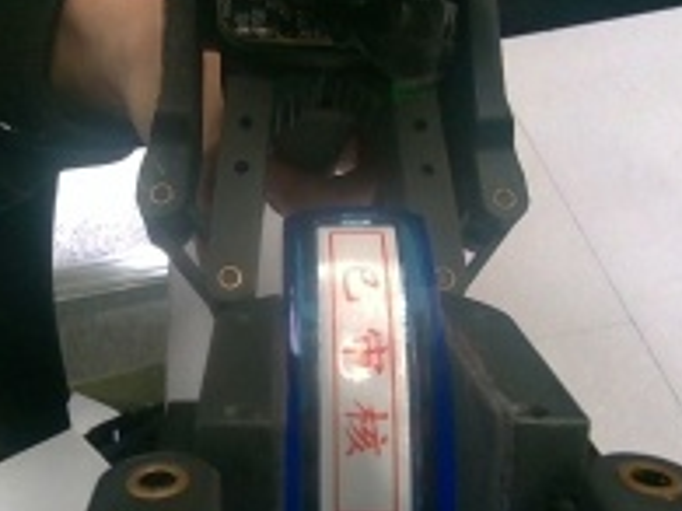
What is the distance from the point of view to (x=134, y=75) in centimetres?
23.8

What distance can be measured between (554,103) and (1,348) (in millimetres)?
361

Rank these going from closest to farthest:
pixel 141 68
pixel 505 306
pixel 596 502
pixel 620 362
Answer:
pixel 596 502
pixel 141 68
pixel 620 362
pixel 505 306

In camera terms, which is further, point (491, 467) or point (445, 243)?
point (445, 243)

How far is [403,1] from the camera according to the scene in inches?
6.48

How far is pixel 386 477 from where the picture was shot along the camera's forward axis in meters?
0.09

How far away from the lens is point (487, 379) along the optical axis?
83 millimetres

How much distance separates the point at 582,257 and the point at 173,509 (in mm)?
318

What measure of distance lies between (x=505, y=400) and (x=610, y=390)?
24.2 centimetres

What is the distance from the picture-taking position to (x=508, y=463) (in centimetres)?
7.5

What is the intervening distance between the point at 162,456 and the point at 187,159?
99 millimetres

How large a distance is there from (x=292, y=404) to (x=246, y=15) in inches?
4.00

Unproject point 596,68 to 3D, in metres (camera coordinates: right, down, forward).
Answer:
(0.149, -0.109, 0.469)

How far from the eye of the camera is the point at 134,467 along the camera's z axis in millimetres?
70

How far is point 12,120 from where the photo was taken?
0.896 ft

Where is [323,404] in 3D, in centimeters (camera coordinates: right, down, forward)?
(-0.2, 1.8, 9.1)

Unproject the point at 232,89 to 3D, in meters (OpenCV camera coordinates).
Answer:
(-0.024, -0.036, 0.167)

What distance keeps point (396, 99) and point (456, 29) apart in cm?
2.0

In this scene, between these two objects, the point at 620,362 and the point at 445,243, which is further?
the point at 620,362

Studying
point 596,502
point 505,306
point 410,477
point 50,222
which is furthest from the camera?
point 50,222

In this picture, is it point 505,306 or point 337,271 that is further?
point 505,306

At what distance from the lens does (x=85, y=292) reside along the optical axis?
141.7 centimetres

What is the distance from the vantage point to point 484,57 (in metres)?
0.17
